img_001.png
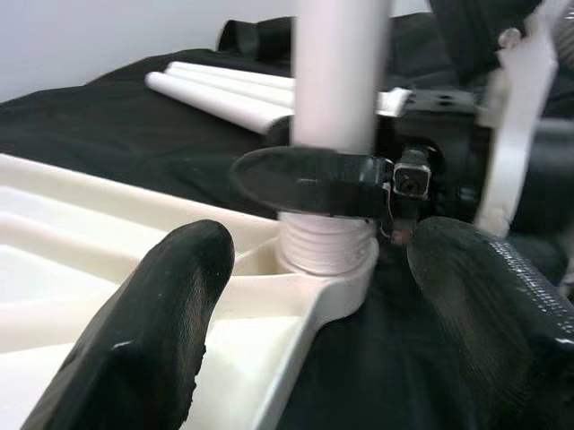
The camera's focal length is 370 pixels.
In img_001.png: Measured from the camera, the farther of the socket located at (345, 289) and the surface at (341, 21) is the socket located at (345, 289).
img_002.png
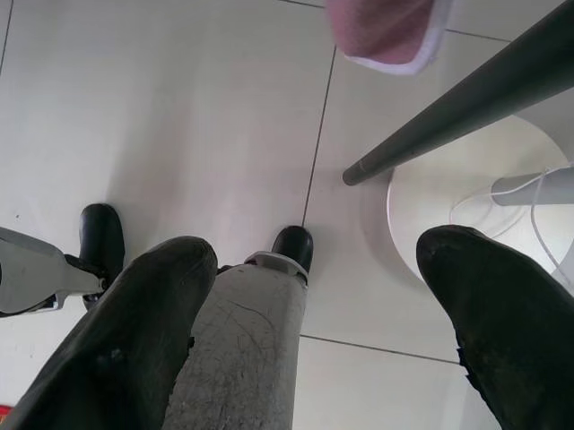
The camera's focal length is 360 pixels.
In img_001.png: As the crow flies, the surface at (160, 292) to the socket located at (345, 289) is 128 millimetres.
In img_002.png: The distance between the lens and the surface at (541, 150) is 545 millimetres.
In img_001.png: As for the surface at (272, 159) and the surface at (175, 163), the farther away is the surface at (175, 163).
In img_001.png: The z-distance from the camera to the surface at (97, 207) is 268 millimetres.
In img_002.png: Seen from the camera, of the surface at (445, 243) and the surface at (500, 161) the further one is the surface at (500, 161).
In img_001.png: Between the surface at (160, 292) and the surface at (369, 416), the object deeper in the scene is the surface at (369, 416).
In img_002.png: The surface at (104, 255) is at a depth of 591 millimetres.
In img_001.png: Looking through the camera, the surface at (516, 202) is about 127 millimetres away.
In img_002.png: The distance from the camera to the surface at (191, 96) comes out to 638 millimetres.
